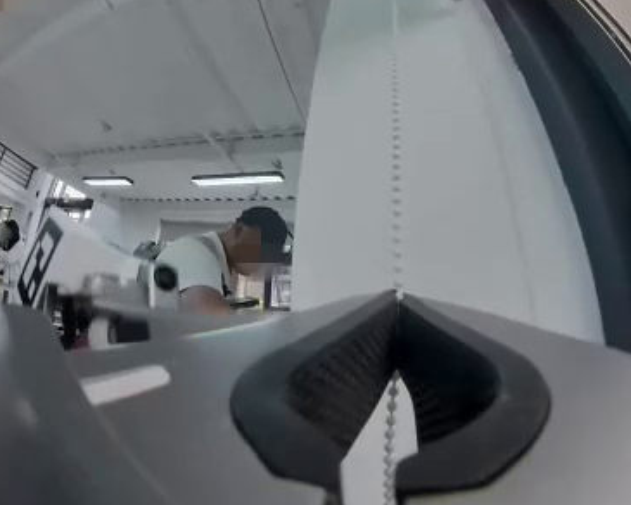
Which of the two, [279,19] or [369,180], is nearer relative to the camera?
[369,180]

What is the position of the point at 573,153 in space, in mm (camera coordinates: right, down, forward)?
(208, -69, 134)

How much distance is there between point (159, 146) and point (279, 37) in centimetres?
238.2

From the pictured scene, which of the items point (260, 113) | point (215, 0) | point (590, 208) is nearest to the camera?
point (590, 208)

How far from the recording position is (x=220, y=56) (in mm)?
1719

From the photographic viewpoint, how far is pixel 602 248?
0.12 meters

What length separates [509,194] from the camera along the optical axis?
16.2cm

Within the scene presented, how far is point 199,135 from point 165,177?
1.12 meters

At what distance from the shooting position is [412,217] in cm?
17.9

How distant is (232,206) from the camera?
3.98 metres

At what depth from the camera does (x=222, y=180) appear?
326.5cm

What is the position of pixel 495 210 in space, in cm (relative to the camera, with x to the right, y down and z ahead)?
(13.3, -2.6, 16.4)

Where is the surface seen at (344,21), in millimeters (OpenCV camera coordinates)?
(17, -274, 237)

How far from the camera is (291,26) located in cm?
138.9

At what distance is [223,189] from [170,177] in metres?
0.77

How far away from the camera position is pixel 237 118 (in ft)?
8.20

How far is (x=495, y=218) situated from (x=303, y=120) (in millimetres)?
2622

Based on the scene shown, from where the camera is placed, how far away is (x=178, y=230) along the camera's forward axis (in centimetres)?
436.4

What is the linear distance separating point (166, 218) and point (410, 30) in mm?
4925

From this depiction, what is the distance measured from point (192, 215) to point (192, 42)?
2.89m

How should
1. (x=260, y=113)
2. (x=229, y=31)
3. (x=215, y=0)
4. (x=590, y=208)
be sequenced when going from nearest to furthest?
1. (x=590, y=208)
2. (x=215, y=0)
3. (x=229, y=31)
4. (x=260, y=113)

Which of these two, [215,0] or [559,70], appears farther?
[215,0]

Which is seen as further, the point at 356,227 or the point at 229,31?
the point at 229,31
